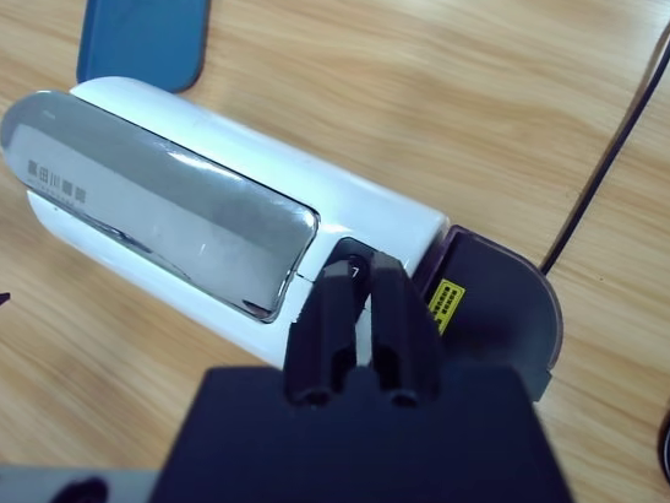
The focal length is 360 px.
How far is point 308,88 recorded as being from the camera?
40.0cm

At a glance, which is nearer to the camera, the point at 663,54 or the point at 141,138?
the point at 141,138

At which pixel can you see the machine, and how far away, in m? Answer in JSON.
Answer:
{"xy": [168, 214], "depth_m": 0.158}

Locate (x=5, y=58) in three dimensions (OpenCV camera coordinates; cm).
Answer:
(-45.3, -26.5, 53.2)

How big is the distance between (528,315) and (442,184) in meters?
0.208

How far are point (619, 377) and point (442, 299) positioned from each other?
0.772 feet

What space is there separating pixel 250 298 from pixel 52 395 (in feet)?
1.506

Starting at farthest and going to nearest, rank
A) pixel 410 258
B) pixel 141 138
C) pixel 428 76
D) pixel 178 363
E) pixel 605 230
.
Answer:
pixel 178 363
pixel 428 76
pixel 605 230
pixel 141 138
pixel 410 258

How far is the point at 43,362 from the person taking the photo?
0.455 m

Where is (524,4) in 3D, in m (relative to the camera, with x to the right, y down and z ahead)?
(0.180, -0.234, 0.349)

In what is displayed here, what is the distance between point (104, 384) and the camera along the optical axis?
16.80 inches

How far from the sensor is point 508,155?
334 mm

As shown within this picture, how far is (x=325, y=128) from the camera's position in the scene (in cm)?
38.9

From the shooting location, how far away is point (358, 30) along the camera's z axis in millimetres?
392

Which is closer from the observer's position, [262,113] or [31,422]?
[262,113]

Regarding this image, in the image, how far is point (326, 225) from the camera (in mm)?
143

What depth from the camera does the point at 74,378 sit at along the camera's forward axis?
439 mm

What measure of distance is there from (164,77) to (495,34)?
14.16 inches
